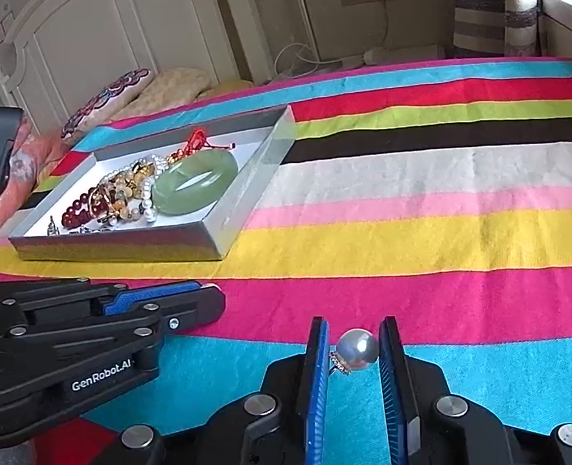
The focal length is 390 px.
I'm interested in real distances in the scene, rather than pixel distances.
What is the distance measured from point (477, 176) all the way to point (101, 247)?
0.28m

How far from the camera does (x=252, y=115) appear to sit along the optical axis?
0.36 m

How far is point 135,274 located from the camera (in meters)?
0.27

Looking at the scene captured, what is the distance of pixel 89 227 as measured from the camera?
36.0 centimetres

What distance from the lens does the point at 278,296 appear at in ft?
0.69

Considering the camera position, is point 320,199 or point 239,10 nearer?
point 320,199

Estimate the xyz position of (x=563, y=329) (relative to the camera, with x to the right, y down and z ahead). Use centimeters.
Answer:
(11.6, 4.2, 13.4)

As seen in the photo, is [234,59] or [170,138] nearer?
[170,138]

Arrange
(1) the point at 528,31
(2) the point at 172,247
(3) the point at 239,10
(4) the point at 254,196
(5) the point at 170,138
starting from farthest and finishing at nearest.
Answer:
(3) the point at 239,10 → (1) the point at 528,31 → (5) the point at 170,138 → (4) the point at 254,196 → (2) the point at 172,247

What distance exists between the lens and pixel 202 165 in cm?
35.4

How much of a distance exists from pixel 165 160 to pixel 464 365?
339 mm

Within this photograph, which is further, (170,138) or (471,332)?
(170,138)

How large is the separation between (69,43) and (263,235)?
63.43 inches

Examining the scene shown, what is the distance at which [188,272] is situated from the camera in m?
0.25

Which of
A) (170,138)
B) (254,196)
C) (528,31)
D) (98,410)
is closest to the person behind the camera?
(98,410)

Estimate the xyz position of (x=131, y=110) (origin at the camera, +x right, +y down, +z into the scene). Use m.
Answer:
(-0.468, -0.354, 1.069)

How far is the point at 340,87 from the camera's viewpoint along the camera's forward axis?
44.9 centimetres

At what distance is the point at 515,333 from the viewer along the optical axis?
0.471 feet

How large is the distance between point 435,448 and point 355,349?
5.0 cm

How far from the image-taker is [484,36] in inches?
26.19

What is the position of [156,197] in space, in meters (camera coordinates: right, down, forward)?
(-0.108, -0.029, 0.314)

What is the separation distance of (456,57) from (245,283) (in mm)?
779

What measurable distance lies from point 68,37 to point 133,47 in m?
0.37
